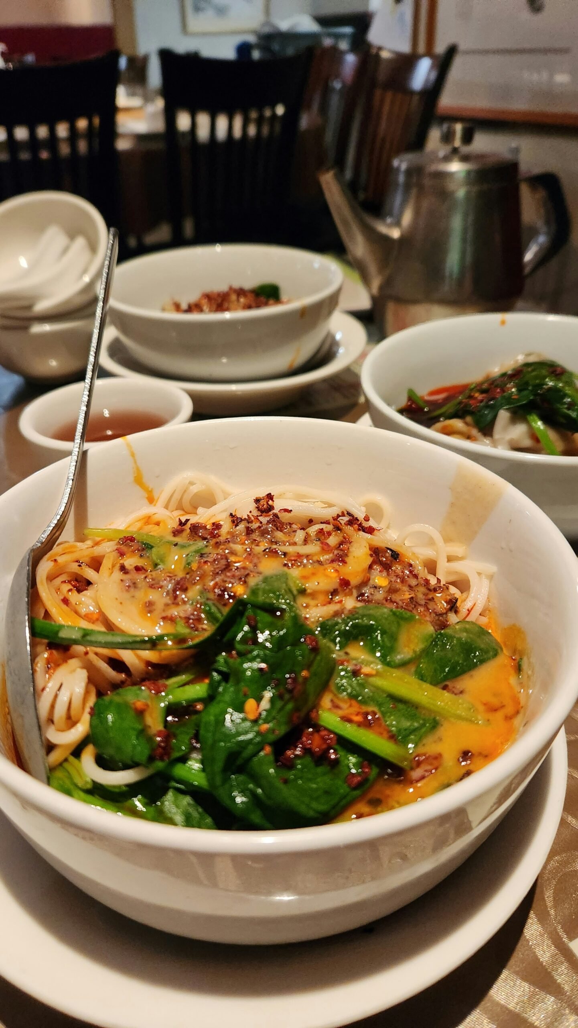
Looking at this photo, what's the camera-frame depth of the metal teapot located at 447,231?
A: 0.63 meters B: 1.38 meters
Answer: A
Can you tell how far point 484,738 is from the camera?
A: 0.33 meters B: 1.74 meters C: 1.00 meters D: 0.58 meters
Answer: A
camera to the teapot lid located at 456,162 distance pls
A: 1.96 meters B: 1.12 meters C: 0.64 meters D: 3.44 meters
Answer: C
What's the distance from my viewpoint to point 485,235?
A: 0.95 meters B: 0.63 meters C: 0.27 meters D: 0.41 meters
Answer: B
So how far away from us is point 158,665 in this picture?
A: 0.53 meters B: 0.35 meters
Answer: B
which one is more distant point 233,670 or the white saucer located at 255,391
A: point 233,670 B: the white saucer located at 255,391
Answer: B
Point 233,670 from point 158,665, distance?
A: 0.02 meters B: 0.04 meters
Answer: B
